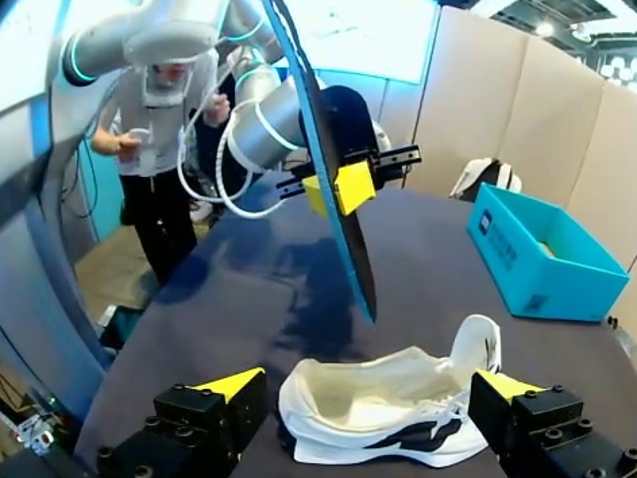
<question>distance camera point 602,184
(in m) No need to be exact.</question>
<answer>Approx. 1.3 m.</answer>
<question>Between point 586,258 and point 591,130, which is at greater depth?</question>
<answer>Point 591,130.</answer>
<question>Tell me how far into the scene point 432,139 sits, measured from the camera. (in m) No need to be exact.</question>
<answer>Approx. 1.8 m.</answer>
